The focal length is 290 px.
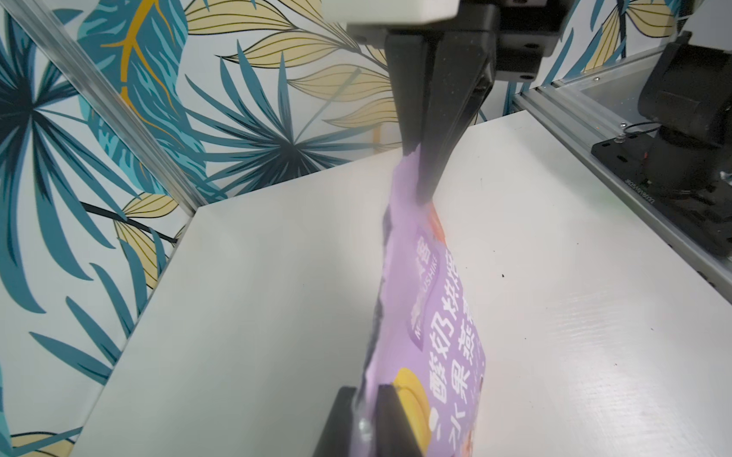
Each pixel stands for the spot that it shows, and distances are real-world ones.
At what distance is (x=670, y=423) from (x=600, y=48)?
598mm

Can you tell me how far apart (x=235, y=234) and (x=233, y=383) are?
274 millimetres

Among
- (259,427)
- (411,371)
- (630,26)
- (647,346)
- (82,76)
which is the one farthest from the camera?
(630,26)

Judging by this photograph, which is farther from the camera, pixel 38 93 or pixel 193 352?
pixel 38 93

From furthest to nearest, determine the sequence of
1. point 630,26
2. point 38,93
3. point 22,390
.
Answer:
point 630,26 > point 38,93 > point 22,390

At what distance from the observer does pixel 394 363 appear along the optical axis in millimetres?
105

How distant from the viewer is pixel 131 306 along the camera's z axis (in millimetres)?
488

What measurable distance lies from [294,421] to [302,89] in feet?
1.654

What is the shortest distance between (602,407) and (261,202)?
1.895 ft

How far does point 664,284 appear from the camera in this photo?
282 mm

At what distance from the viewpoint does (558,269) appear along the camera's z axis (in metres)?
0.323

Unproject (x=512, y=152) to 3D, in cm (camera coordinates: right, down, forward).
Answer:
(24.2, -11.7, 47.8)

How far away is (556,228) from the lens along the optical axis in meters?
0.359

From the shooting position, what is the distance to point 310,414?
29.4cm

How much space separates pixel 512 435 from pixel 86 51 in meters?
0.774

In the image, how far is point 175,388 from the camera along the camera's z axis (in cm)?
35.9

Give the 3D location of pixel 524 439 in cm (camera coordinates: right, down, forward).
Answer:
(13.0, 16.1, 23.5)

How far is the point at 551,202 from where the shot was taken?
0.388 meters

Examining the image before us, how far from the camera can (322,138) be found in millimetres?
617

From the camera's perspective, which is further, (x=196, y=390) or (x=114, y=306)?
(x=114, y=306)

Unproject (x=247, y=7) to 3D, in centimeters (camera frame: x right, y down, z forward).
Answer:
(-18.9, -33.1, 46.5)

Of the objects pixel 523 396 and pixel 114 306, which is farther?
pixel 114 306

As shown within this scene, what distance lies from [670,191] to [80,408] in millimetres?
774
